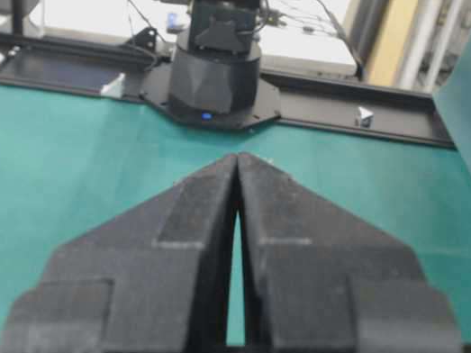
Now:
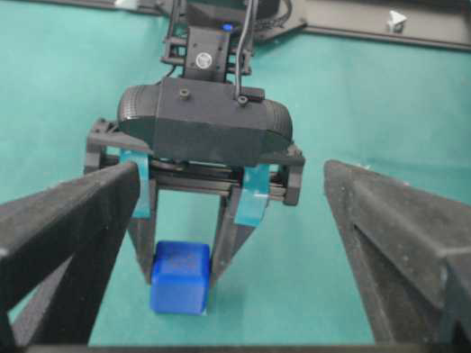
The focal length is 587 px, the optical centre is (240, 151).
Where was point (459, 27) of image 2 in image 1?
[423, 123]
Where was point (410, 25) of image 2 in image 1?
[377, 120]
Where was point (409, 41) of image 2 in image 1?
[376, 135]
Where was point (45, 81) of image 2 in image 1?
[29, 161]
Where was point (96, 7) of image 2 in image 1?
[82, 95]
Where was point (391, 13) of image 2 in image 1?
[359, 109]
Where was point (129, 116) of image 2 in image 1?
moved
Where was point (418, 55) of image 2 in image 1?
[384, 147]
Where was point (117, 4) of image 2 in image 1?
[103, 92]
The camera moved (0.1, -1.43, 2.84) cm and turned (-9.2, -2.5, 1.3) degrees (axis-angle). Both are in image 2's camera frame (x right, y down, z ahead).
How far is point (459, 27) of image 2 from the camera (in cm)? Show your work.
Match in image 1: (423, 123)
Lens distortion: small
With the camera's turn undone = (423, 123) rotated by (9.2, 2.5, -1.3) degrees = (454, 21)
Shift in y = 21 - 27 = -6 px, too small to triangulate
Estimated depth: about 84.3 cm
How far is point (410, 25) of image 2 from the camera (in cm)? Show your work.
Match in image 1: (377, 120)
Lens distortion: small
With the camera's turn undone = (377, 120) rotated by (9.2, 2.5, -1.3) degrees = (406, 19)
Shift in y = 19 - 25 = -6 px, too small to triangulate
Estimated depth: about 82.1 cm
